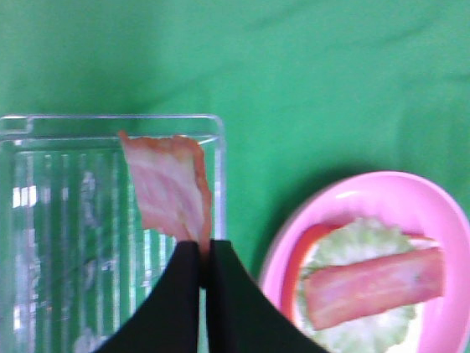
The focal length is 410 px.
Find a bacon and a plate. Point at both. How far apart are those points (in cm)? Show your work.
Bacon: pixel (342, 293), depth ≈ 31.3 cm
Plate: pixel (401, 199), depth ≈ 34.9 cm
Gap across the image ≈ 9.2 cm
Depth gap = 34.9 - 31.3 = 3.6 cm
Total distance = √(gap across the image² + depth gap²) = √(9.2² + 3.6²) = 9.9 cm
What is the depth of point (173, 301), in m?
0.084
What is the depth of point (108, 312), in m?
0.283
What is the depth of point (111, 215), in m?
0.283
